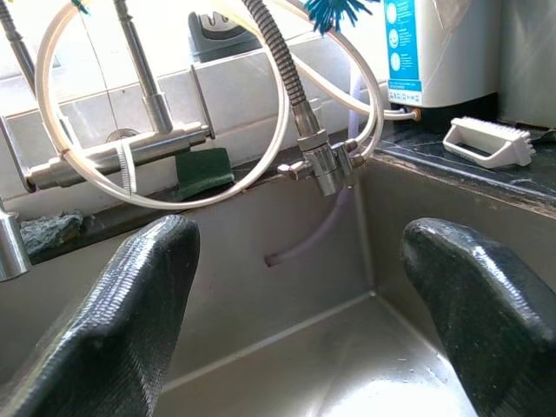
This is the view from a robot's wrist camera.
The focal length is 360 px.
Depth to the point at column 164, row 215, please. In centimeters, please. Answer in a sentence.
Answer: The depth at the point at column 164, row 215 is 36 cm.
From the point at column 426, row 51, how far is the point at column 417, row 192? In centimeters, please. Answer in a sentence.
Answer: A straight line from the point at column 426, row 51 to the point at column 417, row 192 would be 14 cm long.
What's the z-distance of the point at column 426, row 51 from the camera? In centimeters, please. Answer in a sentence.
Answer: The point at column 426, row 51 appears at a camera distance of 34 cm.
